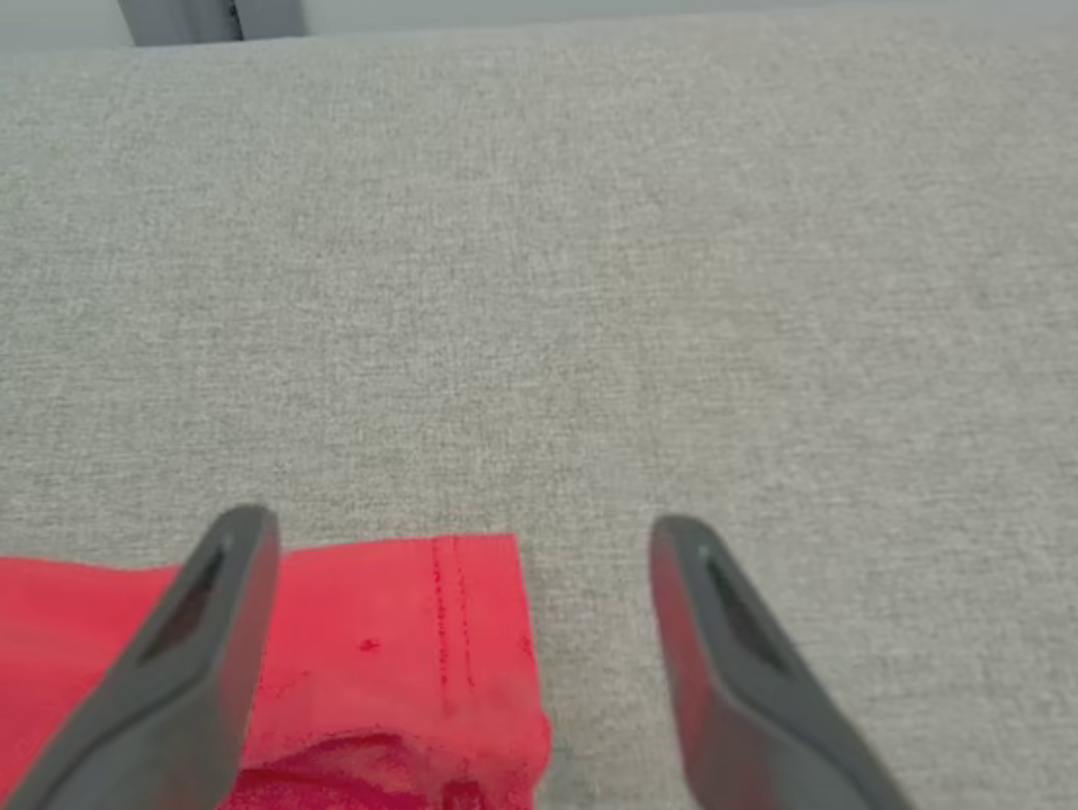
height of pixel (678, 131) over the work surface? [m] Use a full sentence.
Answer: Pixel (678, 131) is 0.000 m above the work surface.
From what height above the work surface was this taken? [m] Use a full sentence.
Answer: The lens's height over the work surface is 0.186 m.
